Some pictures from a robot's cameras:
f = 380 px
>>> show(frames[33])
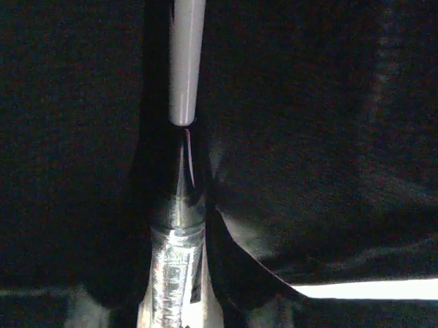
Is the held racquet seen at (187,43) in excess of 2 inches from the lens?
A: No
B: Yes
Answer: B
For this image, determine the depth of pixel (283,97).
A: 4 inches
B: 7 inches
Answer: A
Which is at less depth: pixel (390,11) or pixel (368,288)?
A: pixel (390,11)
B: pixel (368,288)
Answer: A
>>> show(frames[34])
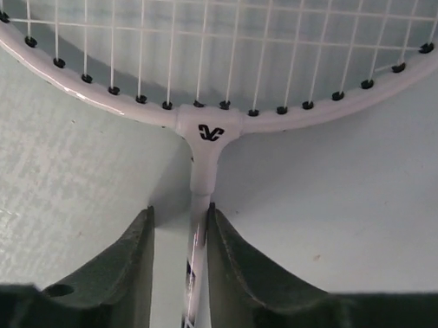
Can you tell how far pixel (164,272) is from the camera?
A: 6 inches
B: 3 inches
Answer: A
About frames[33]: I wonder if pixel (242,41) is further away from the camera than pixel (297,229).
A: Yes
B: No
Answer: B
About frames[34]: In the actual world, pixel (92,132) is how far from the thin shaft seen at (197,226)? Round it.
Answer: 2 inches
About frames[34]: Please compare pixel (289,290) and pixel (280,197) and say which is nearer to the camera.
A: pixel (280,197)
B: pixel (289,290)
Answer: B
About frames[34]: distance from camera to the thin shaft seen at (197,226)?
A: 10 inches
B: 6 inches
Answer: B
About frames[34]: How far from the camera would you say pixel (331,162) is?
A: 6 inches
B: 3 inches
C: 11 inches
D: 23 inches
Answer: A
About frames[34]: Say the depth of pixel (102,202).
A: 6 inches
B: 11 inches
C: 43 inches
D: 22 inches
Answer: A
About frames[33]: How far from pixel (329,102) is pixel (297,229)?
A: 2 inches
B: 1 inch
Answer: A
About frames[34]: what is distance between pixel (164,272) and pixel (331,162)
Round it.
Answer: 3 inches
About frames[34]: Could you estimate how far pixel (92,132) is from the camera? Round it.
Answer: 5 inches
